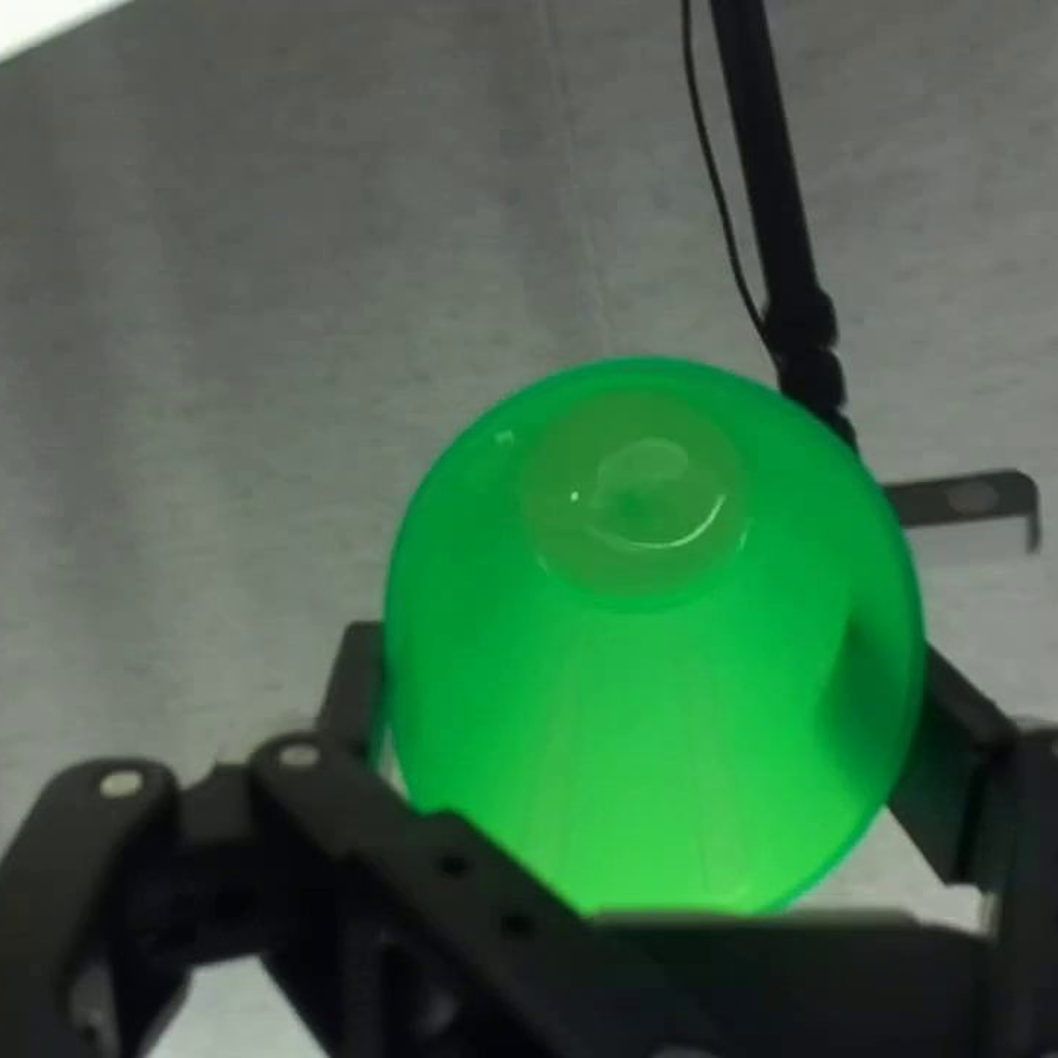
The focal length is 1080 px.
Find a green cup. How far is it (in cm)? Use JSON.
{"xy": [641, 691], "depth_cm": 15.4}
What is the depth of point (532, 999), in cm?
7.6
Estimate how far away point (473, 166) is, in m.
0.912
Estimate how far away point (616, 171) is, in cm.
87.8
